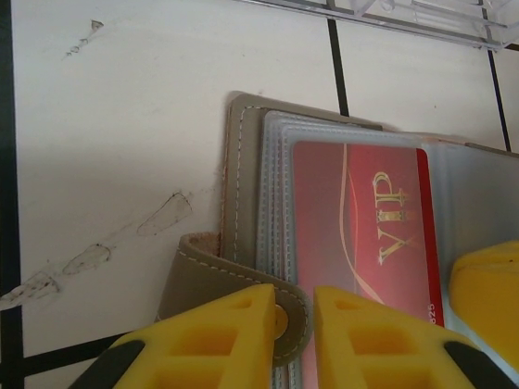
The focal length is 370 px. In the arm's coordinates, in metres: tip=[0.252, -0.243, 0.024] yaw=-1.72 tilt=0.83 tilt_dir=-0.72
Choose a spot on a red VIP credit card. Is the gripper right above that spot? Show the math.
Red VIP credit card: at (363, 210)
Spot straight below the gripper: (294, 302)
Gap right in the picture ≈ 0.028 m
Gap up in the picture ≈ 0.025 m
Picture right, in the arm's axes = (cos(yaw), sin(yaw)) = (cos(-1.72), sin(-1.72)) = (-0.149, -0.989)
Picture up, in the arm's axes = (-sin(yaw), cos(yaw)) = (0.989, -0.149)
Move = gap right · picture right + gap up · picture up = 0.028 · (-0.149, -0.989) + 0.025 · (0.989, -0.149) = (0.021, -0.031) m
Goal = tip + move = (0.252, -0.243) + (0.021, -0.031) = (0.273, -0.274) m
Length of the move = √(0.021² + (-0.031)²) = 0.037 m
Lined up (within 0.02 m)? 0.037 ≥ 0.02, so no
